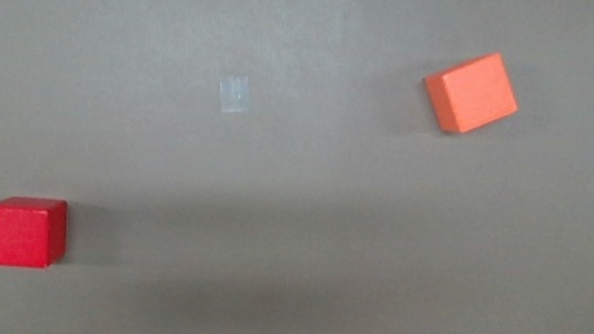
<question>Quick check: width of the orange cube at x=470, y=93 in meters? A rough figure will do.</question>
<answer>0.06 m.</answer>
